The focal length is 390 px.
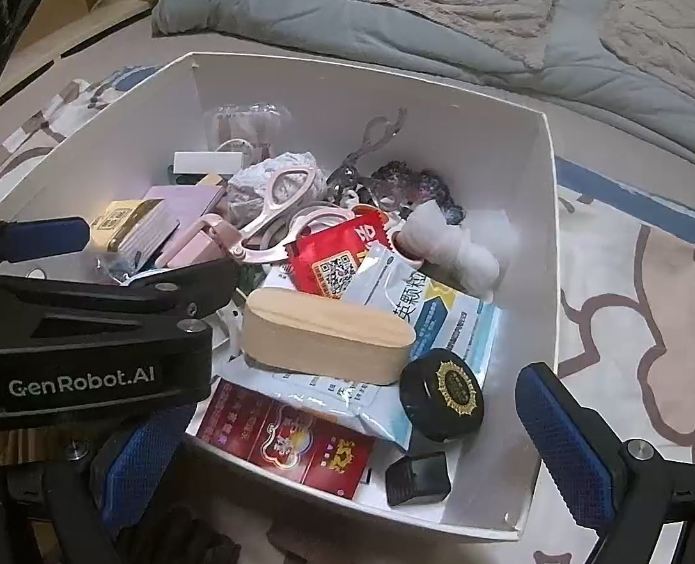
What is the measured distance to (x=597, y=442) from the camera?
70 millimetres

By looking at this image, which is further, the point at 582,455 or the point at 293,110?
the point at 293,110

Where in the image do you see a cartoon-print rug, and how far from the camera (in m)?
[694, 301], 0.270 m

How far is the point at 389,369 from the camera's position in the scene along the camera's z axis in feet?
0.610

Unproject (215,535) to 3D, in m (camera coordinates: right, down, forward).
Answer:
(-0.068, 0.131, 0.164)

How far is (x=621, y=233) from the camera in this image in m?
0.295

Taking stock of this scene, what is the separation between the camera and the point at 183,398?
0.287 ft

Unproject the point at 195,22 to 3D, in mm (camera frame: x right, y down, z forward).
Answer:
(-290, -478, 580)

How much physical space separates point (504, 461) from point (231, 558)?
14.4cm

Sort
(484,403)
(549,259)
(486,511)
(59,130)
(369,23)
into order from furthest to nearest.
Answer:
(369,23)
(59,130)
(484,403)
(549,259)
(486,511)

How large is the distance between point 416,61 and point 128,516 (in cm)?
63.2

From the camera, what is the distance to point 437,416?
0.574 ft

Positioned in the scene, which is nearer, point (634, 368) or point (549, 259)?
point (549, 259)

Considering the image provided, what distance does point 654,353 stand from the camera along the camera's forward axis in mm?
244

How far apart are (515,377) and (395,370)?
2.27 inches

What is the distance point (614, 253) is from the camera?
0.292 metres

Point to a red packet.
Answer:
[284,444]

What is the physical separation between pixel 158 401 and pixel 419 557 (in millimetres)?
170

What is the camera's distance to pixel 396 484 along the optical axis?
189mm
